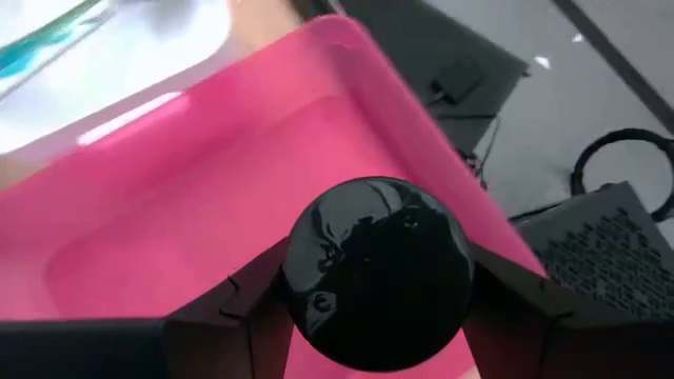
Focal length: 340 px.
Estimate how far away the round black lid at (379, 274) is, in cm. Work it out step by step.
Real size ≈ 4.2 cm
Edge pixels: (290, 304), (466, 245)
Apparent size = √((466 - 290)² + (304 - 245)²) = 186 px
Distance = focal length · real size / apparent size = 340 · 4.2 / 186 = 7.7 cm
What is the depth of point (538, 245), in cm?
51.4
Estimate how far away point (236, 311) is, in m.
0.061
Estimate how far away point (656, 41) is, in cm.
121.8
